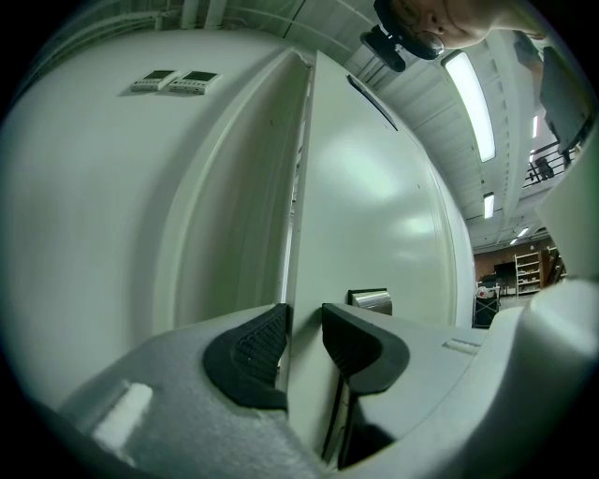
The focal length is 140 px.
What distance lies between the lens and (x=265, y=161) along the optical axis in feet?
0.568

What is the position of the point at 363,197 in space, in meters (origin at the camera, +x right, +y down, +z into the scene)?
(0.074, -0.045, 0.157)

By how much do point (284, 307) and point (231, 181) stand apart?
0.144m

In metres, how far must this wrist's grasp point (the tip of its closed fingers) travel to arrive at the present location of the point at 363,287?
0.061

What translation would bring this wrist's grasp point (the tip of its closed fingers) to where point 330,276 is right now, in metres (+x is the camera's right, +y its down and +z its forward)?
(0.018, -0.017, 0.010)

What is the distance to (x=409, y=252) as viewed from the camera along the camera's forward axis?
0.655ft

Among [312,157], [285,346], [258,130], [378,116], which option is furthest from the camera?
[378,116]

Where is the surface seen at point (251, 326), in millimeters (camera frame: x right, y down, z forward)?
(-27, 50, 68)

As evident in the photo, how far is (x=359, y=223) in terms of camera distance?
14.5cm

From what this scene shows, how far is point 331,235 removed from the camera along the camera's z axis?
0.127 meters

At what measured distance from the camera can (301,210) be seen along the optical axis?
120mm

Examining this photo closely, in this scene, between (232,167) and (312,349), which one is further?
(232,167)

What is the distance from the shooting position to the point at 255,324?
0.230 feet

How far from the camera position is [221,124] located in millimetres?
152

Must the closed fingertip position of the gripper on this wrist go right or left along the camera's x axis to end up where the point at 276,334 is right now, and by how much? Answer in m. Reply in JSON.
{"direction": "left", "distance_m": 0.025}

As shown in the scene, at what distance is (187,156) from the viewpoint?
131 mm

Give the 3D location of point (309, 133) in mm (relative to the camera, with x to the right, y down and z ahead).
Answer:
(9, -117, 140)

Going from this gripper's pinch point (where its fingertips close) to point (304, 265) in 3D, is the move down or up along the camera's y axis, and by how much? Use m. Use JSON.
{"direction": "up", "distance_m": 0.029}

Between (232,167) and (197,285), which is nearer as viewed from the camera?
(197,285)

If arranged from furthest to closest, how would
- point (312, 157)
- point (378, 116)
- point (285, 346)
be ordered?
point (378, 116), point (312, 157), point (285, 346)

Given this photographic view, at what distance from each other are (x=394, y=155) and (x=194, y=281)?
0.435 m

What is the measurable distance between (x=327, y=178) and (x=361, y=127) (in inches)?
7.49

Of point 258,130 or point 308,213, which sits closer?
point 308,213

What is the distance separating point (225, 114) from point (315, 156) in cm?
16.5

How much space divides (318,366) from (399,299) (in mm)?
135

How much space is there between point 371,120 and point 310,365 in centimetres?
47.1

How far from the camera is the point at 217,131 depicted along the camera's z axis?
0.148m
